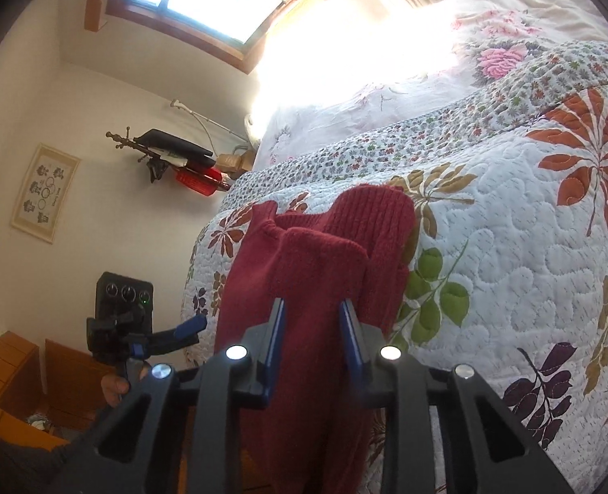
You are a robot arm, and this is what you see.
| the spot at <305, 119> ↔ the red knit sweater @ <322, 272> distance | 1.01 metres |
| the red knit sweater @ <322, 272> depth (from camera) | 0.15 metres |
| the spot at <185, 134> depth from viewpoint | 2.35 metres |
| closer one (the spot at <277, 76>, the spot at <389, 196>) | the spot at <389, 196> |
